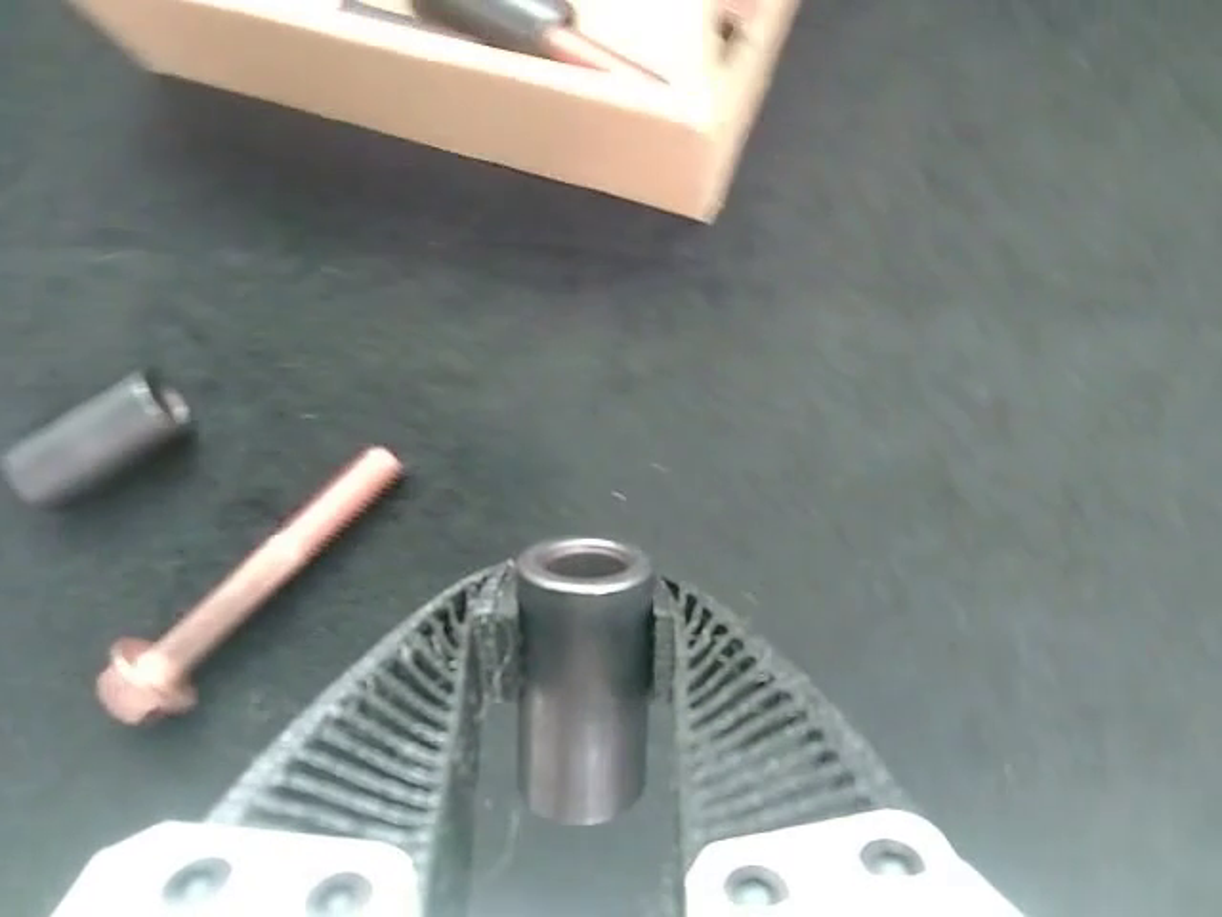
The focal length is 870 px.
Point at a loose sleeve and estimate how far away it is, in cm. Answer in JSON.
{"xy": [96, 440], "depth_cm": 19.8}
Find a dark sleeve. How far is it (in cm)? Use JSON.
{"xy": [583, 677], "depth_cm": 11.9}
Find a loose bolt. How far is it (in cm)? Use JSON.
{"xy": [251, 583], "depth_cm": 19.4}
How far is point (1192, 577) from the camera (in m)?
0.181
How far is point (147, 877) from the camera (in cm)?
7.2
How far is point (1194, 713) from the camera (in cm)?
17.6
